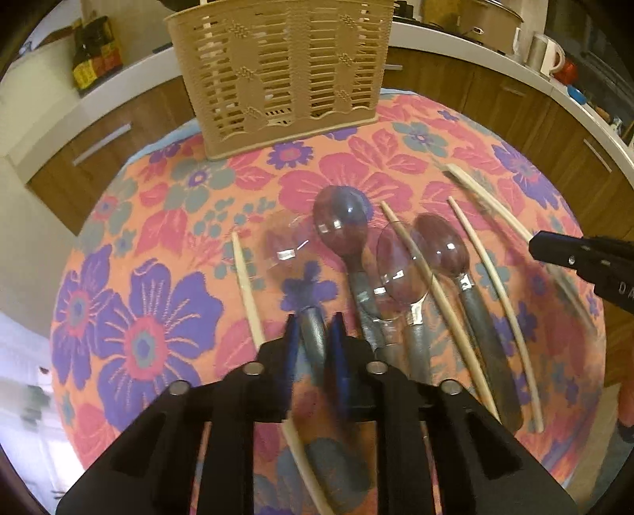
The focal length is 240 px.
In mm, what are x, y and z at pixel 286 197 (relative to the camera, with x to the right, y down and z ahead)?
(-22, -47, 173)

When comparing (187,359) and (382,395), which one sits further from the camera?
(187,359)

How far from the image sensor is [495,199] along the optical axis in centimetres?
16.5

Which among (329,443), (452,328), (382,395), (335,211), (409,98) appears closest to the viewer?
(382,395)

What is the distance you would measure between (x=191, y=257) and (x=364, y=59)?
220 mm

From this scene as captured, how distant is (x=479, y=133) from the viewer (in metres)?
0.235

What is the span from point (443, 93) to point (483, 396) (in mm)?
578

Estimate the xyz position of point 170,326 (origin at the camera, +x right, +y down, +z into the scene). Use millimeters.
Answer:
(-90, 39, 127)

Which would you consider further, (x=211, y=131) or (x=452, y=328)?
(x=211, y=131)

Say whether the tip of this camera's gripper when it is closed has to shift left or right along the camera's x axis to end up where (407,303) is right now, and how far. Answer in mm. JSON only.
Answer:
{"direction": "right", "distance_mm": 52}

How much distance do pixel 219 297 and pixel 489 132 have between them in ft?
1.234

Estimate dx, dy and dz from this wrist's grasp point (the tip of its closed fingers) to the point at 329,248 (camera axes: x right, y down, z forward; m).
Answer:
(0.008, -0.043, 0.019)

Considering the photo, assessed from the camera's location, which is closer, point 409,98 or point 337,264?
point 337,264

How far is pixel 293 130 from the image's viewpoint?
203 millimetres

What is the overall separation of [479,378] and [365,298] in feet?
0.285

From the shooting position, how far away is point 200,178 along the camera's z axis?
18.8 centimetres

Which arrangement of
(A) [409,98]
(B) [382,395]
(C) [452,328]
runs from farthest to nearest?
(A) [409,98] > (C) [452,328] > (B) [382,395]

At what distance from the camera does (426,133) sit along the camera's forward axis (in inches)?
8.72

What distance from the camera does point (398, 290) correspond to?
13.2 centimetres

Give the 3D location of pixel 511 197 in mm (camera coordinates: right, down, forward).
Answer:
(196, -66, 180)

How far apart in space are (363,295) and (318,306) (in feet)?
0.085

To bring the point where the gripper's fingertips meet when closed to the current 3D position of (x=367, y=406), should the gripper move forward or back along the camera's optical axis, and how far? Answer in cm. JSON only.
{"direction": "back", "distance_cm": 7.0}

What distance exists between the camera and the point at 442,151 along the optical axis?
206 mm

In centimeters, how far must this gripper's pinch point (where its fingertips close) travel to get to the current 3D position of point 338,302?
1.8

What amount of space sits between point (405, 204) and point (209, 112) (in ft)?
0.568

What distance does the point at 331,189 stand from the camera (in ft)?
0.561

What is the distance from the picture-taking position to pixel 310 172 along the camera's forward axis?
18.6 cm
